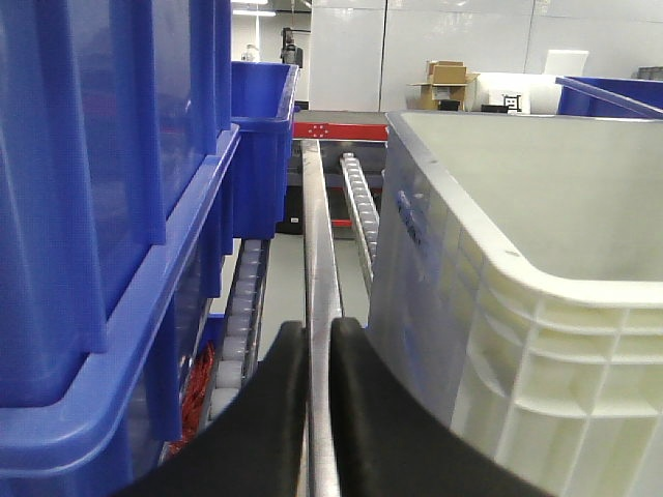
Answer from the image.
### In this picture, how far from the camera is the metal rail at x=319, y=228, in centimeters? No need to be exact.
That's 66 cm.

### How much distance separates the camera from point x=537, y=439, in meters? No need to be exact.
Approximately 0.19 m.

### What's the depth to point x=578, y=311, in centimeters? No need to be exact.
17 cm, roughly.

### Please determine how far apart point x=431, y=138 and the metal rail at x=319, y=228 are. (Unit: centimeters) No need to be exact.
My estimate is 27 cm.

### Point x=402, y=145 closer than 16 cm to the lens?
nope

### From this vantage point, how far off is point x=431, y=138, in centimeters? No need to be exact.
That's 42 cm.

